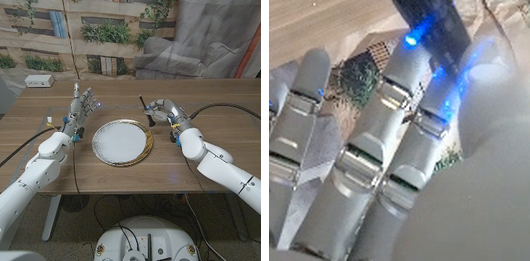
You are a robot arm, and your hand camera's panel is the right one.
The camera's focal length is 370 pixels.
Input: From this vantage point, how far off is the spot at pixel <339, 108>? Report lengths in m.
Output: That's 0.56m.
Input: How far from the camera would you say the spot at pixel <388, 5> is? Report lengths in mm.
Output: Approximately 541mm.
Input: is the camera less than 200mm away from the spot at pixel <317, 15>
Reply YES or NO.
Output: NO
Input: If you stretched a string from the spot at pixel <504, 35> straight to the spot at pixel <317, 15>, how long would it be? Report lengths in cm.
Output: My estimate is 39cm.
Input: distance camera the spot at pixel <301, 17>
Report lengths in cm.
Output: 39cm.
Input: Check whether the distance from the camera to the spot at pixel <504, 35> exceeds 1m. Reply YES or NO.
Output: NO
